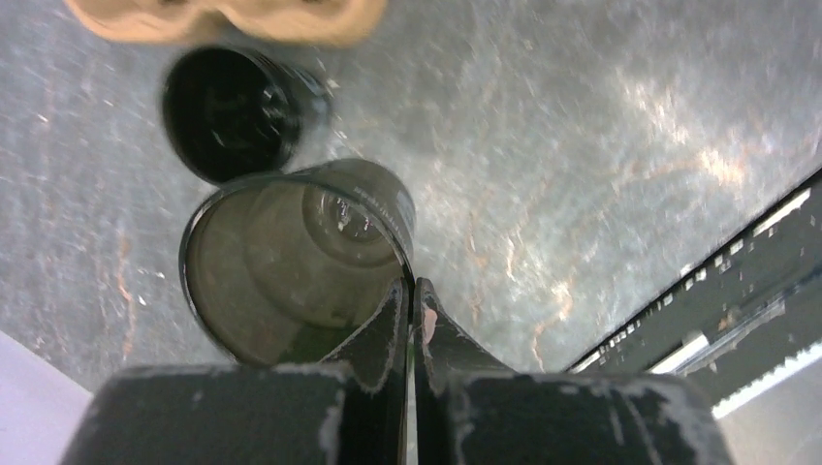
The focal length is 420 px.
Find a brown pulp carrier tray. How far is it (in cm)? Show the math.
Pixel: (155, 21)
Endpoints: (81, 22), (376, 22)
Size in pixels = 376 − 81 = 295 px
Actual size ≈ 19.8 cm
Depth = focal length × actual size / size in pixels = 420 × 19.8 / 295 = 28.2 cm
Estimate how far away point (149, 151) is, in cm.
40.0
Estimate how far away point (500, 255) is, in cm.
37.6
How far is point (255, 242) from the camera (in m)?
0.192
